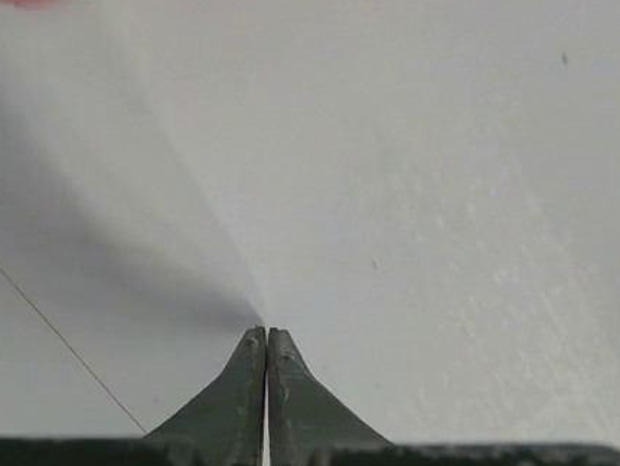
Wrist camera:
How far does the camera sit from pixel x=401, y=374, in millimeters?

Pixel x=401, y=374 sits about 168 mm away.

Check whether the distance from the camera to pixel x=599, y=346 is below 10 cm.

Nope.

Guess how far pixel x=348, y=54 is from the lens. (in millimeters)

Approximately 150 mm.

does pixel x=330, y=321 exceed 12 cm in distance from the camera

Yep.

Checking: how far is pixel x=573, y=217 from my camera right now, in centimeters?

The depth is 17.1 cm.

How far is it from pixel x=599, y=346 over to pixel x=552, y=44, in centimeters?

~9.3 cm

